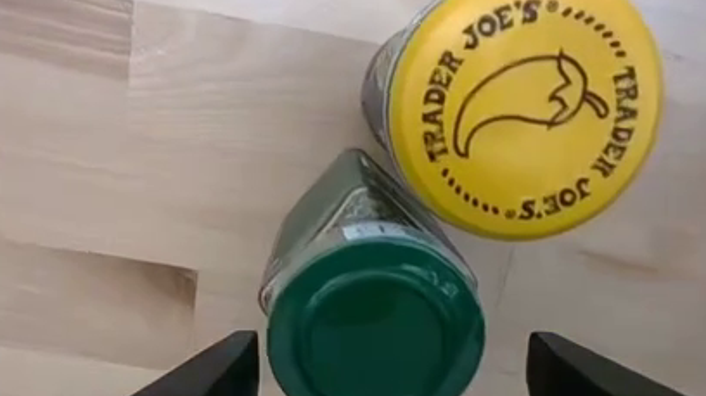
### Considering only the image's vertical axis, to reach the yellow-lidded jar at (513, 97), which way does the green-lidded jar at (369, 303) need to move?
up

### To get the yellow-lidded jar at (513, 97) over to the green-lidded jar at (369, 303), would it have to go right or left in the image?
left

